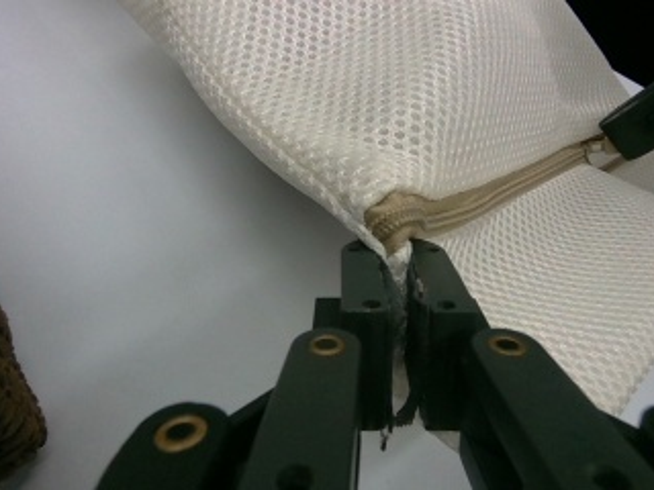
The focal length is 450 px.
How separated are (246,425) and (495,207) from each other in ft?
0.44

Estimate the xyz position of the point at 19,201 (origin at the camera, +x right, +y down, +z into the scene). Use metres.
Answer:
(-0.109, -0.016, 0.164)

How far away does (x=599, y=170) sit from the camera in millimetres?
210

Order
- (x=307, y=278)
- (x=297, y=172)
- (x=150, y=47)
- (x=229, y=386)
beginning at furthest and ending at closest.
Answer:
(x=150, y=47), (x=307, y=278), (x=229, y=386), (x=297, y=172)

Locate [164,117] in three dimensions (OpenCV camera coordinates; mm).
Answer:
(-76, -60, 213)

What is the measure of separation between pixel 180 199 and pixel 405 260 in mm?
115

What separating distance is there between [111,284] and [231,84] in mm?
78

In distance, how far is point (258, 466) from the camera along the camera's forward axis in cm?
4.8

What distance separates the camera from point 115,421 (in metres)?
0.12

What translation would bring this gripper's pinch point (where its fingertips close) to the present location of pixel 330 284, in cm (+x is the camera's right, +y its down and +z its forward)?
(-1.5, 0.8, 6.1)

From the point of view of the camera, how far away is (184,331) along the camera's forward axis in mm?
147

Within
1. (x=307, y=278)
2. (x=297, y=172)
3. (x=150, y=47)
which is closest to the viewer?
(x=297, y=172)

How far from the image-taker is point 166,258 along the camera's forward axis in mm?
163

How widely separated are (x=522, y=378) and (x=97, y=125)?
200mm

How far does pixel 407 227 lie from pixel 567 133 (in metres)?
0.14

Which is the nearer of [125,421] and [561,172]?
[125,421]

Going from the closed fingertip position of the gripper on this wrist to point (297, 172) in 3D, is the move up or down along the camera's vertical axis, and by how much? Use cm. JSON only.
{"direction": "up", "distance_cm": 2.6}

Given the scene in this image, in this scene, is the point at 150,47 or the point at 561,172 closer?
the point at 561,172

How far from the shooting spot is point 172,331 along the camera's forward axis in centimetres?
14.6

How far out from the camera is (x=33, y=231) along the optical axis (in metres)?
0.16

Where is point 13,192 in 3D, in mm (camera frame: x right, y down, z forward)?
(-113, -19, 166)

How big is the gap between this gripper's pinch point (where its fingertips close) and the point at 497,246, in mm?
57

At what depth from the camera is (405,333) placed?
9.0cm

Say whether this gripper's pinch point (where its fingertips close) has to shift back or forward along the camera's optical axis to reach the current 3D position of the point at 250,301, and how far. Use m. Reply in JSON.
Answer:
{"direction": "forward", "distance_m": 0.048}

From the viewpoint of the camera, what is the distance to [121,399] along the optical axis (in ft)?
0.42

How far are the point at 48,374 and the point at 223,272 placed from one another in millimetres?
61
